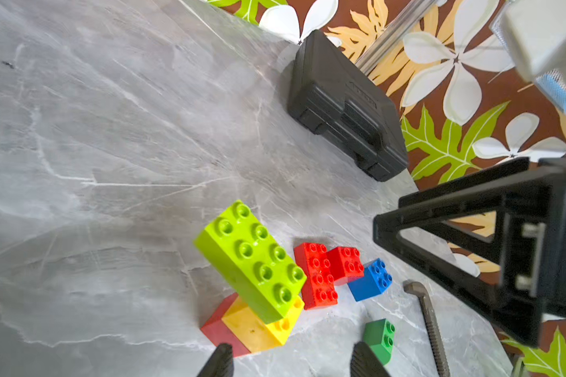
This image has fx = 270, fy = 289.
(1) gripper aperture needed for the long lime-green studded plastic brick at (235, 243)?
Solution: approx. 3.4 centimetres
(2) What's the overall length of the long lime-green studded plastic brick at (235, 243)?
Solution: approx. 6.0 centimetres
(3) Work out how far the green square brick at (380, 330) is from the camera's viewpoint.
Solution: approx. 30.1 centimetres
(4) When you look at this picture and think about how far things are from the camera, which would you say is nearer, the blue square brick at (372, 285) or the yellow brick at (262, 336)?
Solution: the yellow brick
